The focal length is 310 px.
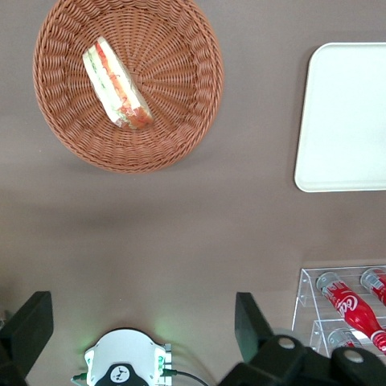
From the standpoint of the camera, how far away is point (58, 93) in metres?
0.497

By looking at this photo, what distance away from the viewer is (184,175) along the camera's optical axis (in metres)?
0.595

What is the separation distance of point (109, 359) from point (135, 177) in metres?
0.385

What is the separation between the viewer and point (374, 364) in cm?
9.6

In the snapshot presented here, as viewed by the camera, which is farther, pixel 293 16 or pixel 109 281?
pixel 109 281

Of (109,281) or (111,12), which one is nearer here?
(111,12)

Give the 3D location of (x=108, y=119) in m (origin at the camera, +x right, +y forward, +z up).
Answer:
(-0.149, 0.538, 0.129)

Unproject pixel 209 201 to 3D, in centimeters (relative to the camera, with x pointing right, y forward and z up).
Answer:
(3.1, 61.9, -1.7)

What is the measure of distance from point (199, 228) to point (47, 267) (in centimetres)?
32.7

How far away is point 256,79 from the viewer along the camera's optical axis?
0.554 m

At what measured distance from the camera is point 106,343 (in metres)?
0.664

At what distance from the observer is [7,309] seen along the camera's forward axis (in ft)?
2.119

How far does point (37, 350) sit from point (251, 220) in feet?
1.800

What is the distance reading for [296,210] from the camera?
0.648 meters

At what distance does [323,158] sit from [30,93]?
1.800ft

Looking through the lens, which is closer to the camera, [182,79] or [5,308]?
[182,79]

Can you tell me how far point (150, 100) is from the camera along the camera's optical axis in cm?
53.3

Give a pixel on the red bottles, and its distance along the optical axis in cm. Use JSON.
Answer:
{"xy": [348, 304], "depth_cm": 62.9}
